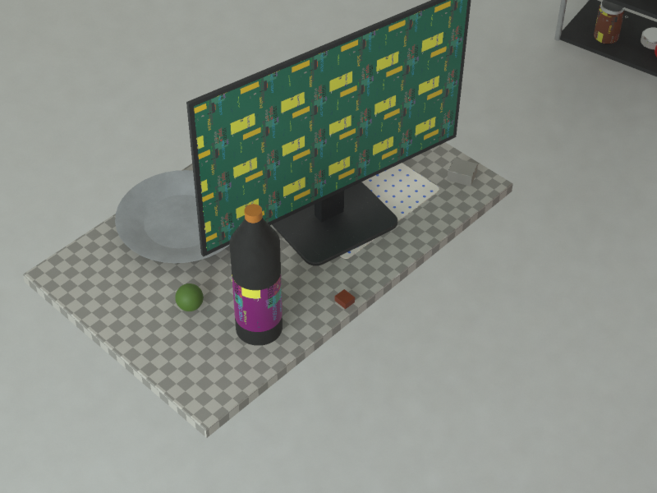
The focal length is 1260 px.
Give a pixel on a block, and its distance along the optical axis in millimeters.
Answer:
[462, 172], 2612 millimeters

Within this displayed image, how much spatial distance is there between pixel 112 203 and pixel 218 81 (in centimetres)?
63.1

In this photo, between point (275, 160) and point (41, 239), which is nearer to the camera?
point (275, 160)

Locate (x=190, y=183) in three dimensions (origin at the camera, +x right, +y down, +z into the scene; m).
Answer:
(-0.287, -0.130, 2.605)

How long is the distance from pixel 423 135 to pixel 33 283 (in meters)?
0.82

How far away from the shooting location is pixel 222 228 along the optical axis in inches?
92.24

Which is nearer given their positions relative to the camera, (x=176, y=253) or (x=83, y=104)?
(x=176, y=253)

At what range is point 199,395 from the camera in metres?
2.25

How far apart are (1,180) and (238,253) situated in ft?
5.98

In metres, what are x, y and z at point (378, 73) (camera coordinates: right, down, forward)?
(0.092, -0.320, 2.327)

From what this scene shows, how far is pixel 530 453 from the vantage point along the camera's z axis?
311.9 centimetres

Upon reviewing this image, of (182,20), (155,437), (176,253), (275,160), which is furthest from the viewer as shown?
(182,20)

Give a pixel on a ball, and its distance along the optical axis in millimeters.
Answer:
[189,297], 2346 millimeters

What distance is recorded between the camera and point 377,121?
241.4 cm

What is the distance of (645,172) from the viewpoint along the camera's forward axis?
3.82 m

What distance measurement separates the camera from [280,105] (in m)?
2.23

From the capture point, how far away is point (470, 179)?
2609 mm

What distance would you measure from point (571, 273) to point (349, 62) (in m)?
1.48

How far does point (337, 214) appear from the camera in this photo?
8.350 ft
